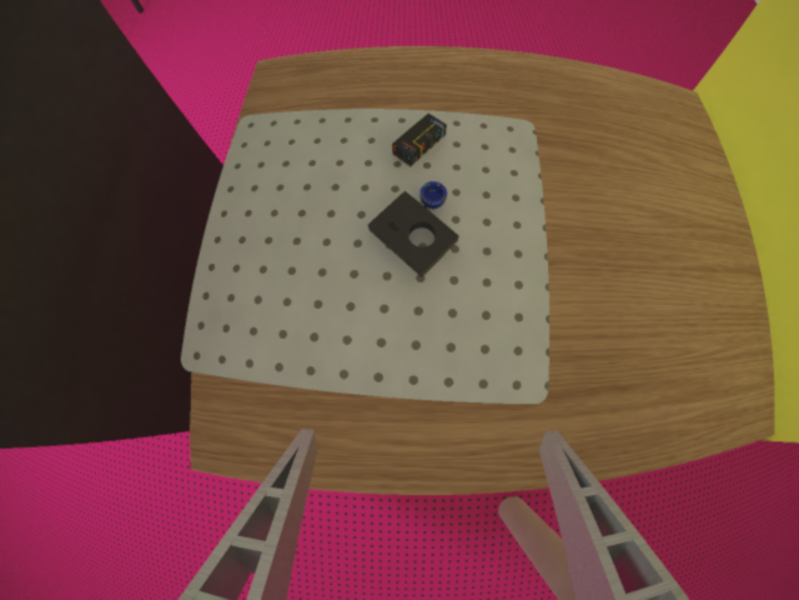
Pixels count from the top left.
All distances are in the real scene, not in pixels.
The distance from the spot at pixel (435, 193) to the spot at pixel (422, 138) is 0.076 m.
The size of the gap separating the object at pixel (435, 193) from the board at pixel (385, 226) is 0.005 m.
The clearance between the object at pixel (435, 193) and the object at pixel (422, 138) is 0.039 m.
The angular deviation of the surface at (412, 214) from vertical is 90°.
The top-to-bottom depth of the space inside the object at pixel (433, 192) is 0.012 m.
